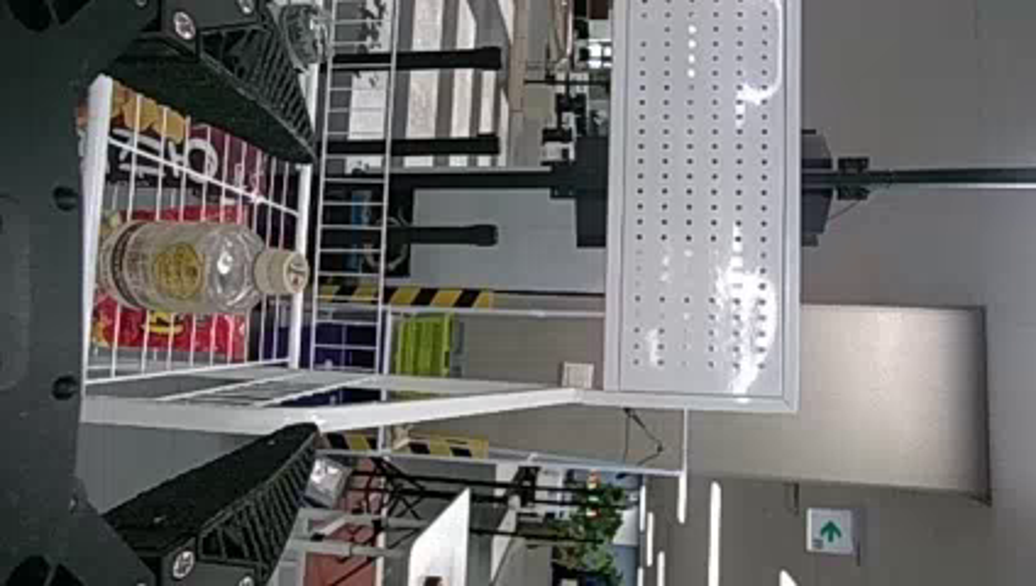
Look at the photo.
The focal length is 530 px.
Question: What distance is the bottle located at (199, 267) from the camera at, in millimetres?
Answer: approximately 334 millimetres

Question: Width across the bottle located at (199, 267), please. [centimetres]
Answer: approximately 6.0 centimetres

